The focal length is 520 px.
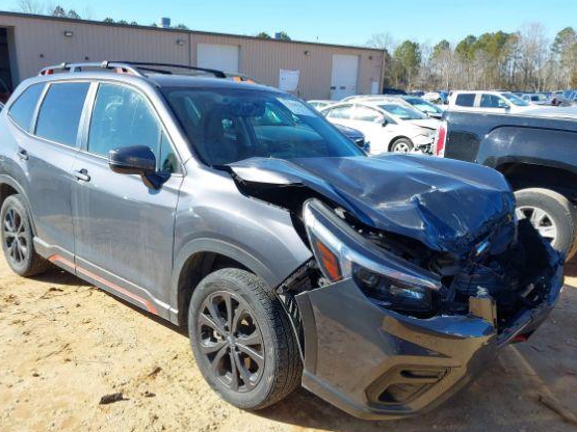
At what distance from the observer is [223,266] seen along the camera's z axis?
3.03 meters

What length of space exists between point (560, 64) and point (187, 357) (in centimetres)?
6654

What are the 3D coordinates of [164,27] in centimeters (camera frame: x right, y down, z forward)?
(-662, -1008, 2772)

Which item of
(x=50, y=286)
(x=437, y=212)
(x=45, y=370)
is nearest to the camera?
(x=437, y=212)

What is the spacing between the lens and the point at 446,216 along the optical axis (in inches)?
105

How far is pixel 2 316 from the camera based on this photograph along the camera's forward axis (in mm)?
3975

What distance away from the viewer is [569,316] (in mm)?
4266

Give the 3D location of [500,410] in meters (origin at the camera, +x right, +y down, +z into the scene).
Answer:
(1.21, 1.11, 2.98)

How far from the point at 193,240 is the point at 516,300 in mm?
1810

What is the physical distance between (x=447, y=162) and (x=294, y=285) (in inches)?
64.5

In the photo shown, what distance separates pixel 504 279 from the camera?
2997 mm

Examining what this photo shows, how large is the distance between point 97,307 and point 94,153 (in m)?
1.32

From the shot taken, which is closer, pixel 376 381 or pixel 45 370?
pixel 376 381

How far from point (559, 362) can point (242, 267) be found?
7.56 feet

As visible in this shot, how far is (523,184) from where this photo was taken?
5475 millimetres

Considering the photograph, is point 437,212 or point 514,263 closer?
point 437,212

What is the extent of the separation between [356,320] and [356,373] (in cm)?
25

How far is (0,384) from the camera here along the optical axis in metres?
3.06

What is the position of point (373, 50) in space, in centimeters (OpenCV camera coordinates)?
(575, -1122, 3557)

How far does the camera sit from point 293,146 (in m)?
3.65

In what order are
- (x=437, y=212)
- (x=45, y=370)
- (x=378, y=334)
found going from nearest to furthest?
1. (x=378, y=334)
2. (x=437, y=212)
3. (x=45, y=370)

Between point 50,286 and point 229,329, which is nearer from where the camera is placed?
point 229,329

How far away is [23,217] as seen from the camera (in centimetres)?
442
